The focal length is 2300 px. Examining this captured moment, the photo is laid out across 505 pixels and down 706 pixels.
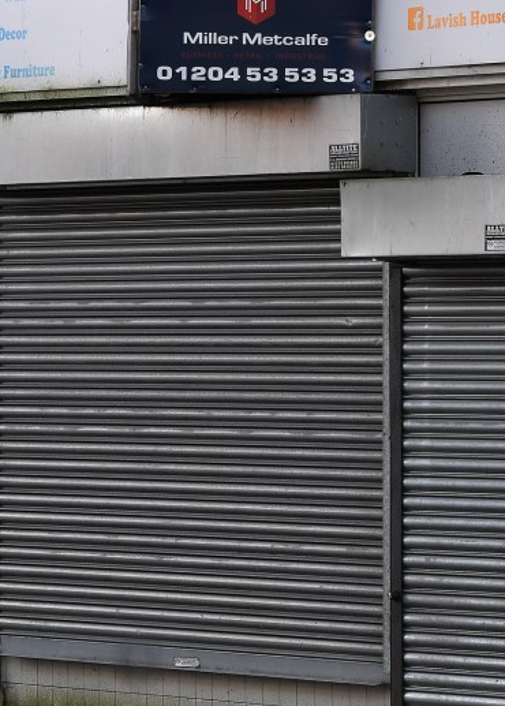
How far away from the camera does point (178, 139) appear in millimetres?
12405

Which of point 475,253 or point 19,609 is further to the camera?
point 19,609

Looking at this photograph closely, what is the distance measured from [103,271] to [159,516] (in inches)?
56.0

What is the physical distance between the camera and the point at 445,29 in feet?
38.1

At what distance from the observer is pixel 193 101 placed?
12.4m

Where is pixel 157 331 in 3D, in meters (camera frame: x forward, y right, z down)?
(12.79, -0.53, -0.12)

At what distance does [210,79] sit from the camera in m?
11.9

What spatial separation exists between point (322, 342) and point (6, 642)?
2.73 m

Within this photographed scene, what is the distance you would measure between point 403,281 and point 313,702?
2276mm

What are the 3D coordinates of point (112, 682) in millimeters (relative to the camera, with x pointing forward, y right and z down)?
(12977, -781, 1838)

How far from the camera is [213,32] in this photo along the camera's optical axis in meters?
11.9

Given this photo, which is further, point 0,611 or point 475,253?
point 0,611

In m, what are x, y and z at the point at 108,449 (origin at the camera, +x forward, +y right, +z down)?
(12.93, -0.80, 0.54)

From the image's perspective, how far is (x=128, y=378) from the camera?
12882 mm

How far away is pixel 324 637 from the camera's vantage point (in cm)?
1210

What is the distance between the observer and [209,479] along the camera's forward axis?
494 inches

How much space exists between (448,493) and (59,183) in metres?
2.96

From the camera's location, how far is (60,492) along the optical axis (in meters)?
13.2

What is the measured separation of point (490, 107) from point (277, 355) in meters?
1.76

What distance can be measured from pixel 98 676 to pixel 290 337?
2.30m
